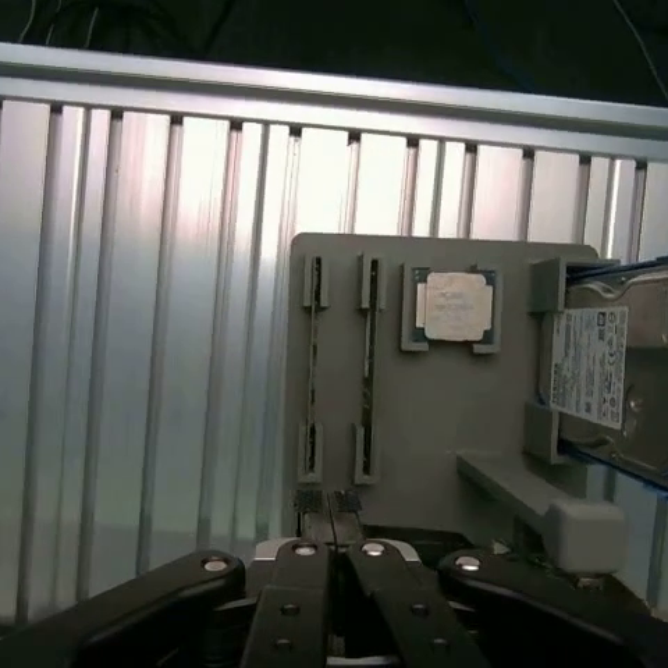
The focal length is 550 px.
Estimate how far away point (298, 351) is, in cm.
36.1
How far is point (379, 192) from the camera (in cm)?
36.9
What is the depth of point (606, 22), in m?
1.212
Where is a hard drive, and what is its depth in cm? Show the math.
Location: (642, 383)
Edges: (640, 265), (640, 476)
Apparent span = 476 - 265 = 211 px
Actual span ≈ 10.2 cm
Distance from the camera = focal length · actual span / apparent span = 550 · 10.2 / 211 = 26.6 cm
